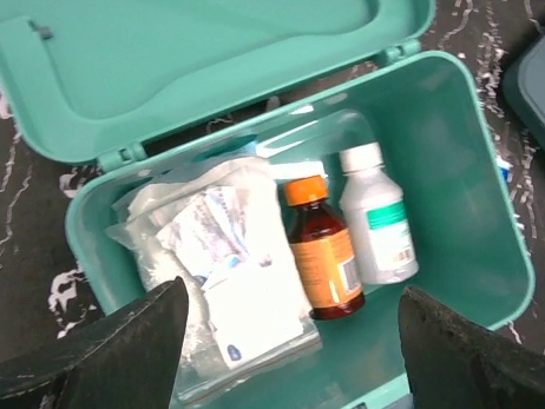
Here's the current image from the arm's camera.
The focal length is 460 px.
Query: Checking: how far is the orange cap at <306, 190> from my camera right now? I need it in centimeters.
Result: 31.5 cm.
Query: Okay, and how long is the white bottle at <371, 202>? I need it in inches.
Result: 3.9 in.
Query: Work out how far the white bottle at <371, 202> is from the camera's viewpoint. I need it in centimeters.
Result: 32.3 cm.
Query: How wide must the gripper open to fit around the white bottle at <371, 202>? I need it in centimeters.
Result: 4.1 cm.
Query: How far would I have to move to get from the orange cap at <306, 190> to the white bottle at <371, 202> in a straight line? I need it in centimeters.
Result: 4.7 cm.
